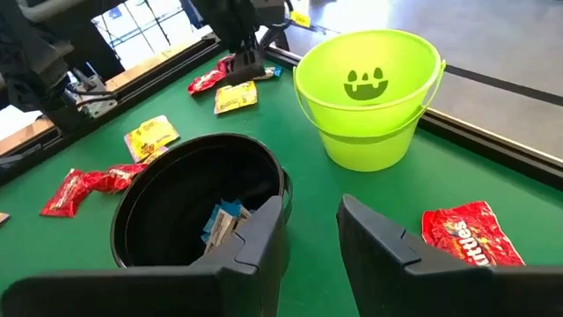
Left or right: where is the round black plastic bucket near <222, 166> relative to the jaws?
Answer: left
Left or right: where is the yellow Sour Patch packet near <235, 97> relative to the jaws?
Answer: left
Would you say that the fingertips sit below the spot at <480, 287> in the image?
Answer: no
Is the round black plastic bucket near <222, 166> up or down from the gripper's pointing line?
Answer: down
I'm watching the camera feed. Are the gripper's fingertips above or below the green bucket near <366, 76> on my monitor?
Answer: below
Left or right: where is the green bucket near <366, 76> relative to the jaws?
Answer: right
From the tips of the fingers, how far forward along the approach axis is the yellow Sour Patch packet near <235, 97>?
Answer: 41.7 cm
